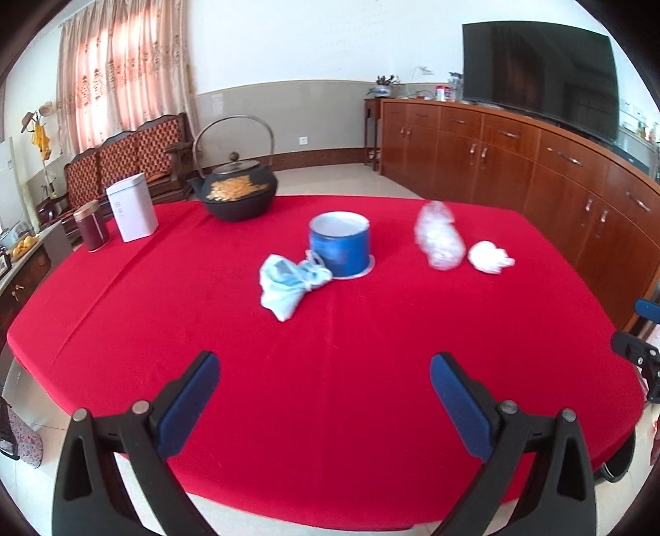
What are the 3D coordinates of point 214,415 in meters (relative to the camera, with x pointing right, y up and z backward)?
(-0.084, -0.104, -0.163)

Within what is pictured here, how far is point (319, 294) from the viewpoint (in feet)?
0.893

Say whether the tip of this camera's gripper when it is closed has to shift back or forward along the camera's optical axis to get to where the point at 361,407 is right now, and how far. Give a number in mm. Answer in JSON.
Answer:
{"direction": "forward", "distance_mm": 39}

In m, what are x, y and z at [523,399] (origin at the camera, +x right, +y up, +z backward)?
(0.174, -0.102, -0.148)

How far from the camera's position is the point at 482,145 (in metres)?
1.035

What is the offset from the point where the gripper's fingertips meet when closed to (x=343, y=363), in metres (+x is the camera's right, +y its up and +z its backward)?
(0.018, -0.034, -0.072)

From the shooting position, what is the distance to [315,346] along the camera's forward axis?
0.712ft

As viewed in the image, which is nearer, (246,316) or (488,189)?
(246,316)

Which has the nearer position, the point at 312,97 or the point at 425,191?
the point at 425,191

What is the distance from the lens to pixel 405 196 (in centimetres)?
175.5

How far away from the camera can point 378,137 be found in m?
2.078

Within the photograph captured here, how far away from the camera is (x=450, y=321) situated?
229 mm

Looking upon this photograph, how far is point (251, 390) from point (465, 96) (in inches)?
80.25

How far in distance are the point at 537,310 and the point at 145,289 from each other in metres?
0.512

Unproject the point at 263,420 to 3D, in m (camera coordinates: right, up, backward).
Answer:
(-0.044, -0.103, -0.163)

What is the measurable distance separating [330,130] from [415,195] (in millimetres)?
1240

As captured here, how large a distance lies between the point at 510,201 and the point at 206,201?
134.0cm

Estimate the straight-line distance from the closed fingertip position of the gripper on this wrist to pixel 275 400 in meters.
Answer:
0.081

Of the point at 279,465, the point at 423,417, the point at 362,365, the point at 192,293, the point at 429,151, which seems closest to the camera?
the point at 279,465

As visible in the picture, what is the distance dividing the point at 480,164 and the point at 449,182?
12.30 inches

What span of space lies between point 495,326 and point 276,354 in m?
0.222

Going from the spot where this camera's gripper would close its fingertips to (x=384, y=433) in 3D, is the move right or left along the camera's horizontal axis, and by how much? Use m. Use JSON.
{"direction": "right", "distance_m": 0.044}

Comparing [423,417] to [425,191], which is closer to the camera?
[423,417]

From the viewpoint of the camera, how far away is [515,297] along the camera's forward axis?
0.246 metres

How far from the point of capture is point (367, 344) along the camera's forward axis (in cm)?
21.6

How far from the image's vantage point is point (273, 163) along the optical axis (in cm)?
237.3

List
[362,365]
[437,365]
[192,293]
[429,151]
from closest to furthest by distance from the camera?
[437,365]
[362,365]
[192,293]
[429,151]
